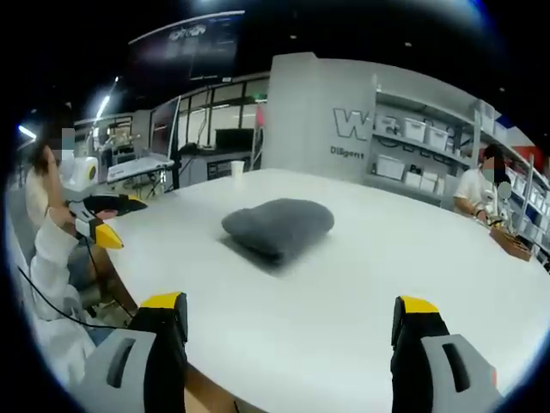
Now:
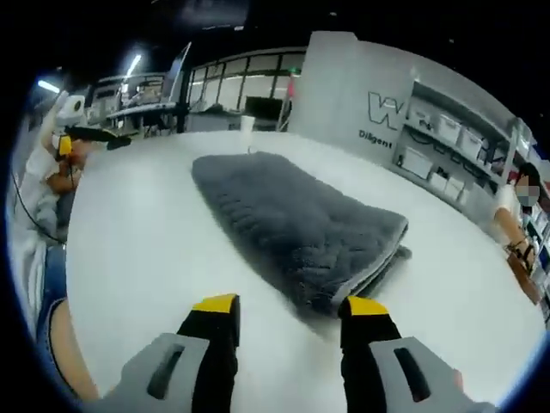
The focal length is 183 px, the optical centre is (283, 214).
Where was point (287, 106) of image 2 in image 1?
[258, 135]
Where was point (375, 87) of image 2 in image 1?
[340, 102]
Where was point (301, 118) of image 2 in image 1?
[274, 145]
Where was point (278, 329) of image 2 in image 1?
[356, 330]
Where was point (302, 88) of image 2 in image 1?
[270, 115]
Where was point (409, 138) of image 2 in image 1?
[378, 144]
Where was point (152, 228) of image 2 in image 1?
[246, 301]
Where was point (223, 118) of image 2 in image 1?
[200, 158]
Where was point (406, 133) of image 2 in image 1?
[374, 141]
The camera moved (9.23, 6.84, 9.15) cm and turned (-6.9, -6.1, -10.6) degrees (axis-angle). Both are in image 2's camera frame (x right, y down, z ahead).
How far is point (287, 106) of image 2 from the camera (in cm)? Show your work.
Same point in image 1: (258, 135)
Lens distortion: too large to triangulate
Depth by eye: about 244.0 cm
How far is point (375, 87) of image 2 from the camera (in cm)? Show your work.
Same point in image 1: (340, 102)
Lens distortion: too large to triangulate
Depth by eye: about 189.9 cm
